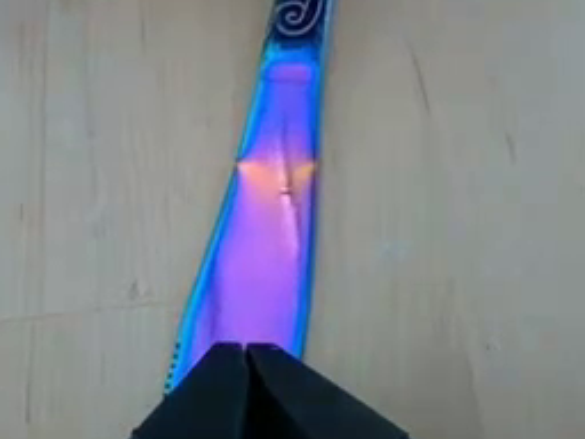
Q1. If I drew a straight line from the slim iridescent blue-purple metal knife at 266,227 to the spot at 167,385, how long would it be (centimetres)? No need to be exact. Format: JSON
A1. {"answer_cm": 3}

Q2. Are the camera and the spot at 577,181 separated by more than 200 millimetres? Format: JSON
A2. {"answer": false}

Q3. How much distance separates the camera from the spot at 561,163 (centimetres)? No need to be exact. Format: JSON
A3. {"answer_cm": 11}

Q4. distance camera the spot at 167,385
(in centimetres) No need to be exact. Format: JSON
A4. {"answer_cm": 10}

